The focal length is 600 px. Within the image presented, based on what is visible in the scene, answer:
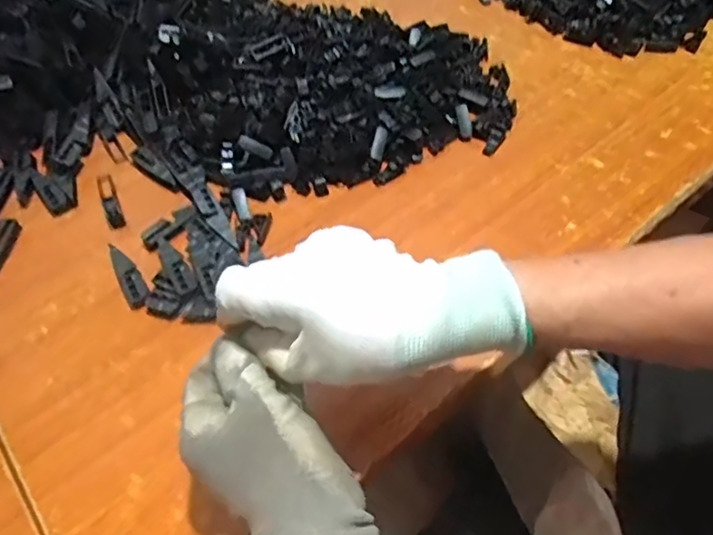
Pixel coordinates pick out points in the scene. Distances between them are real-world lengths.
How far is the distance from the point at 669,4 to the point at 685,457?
0.43 meters

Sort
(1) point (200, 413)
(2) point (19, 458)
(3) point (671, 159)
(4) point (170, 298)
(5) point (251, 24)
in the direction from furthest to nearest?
(5) point (251, 24), (3) point (671, 159), (4) point (170, 298), (2) point (19, 458), (1) point (200, 413)

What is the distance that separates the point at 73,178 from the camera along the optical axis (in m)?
0.54

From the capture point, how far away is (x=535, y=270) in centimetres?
30.6

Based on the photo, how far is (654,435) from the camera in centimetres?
50.9

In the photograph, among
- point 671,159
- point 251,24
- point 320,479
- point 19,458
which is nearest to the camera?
point 320,479

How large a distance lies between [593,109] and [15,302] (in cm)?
52.4

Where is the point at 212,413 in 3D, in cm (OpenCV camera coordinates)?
(-7.4, 7.5, 31.2)

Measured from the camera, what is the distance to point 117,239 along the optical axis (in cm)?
50.4

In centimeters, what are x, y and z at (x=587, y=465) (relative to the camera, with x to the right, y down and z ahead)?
(18.4, 15.8, 48.0)

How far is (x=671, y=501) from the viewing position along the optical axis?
0.51 meters

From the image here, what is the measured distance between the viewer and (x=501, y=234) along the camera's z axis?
49.4 cm

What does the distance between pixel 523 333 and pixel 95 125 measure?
1.539 ft

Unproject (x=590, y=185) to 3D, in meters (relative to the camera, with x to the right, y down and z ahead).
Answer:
(0.195, -0.068, 0.502)

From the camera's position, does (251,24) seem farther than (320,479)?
Yes

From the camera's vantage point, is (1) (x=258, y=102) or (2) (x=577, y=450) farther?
(1) (x=258, y=102)

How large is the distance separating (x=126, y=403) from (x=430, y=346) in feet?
0.77

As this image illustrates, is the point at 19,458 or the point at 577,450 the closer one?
the point at 19,458

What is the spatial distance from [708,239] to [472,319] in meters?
0.13

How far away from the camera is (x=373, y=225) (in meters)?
0.51

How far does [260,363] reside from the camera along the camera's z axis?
330mm

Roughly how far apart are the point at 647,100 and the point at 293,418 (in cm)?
44.7

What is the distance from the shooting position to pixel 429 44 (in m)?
0.60
